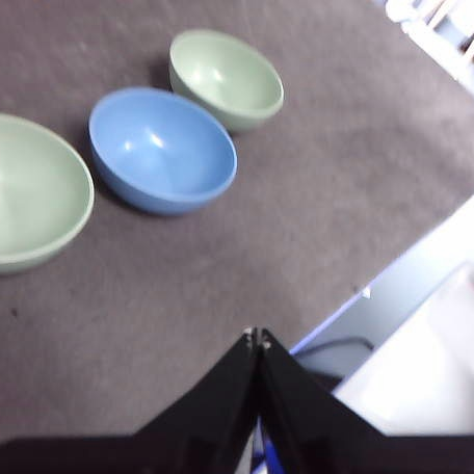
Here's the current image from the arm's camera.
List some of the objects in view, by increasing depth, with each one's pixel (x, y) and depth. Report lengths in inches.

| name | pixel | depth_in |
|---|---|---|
| blue bowl | [160, 152] | 19.2 |
| light green bowl | [219, 72] | 23.6 |

